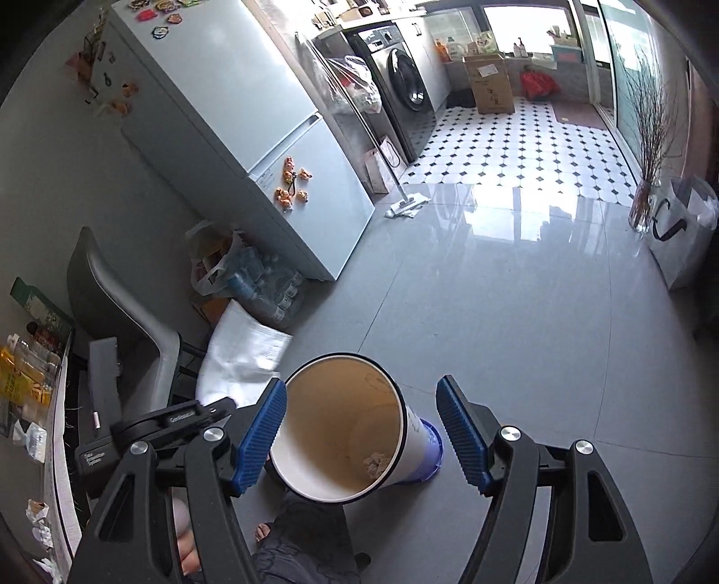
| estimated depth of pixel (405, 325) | 908 millimeters |
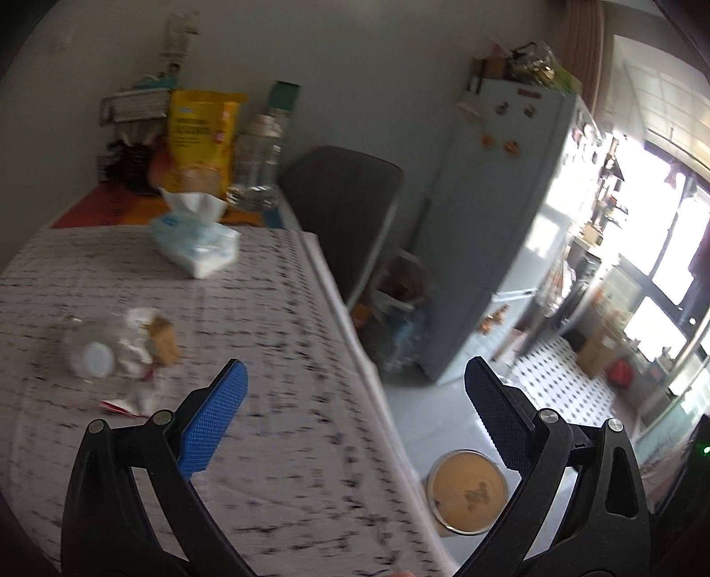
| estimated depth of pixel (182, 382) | 223 millimeters |
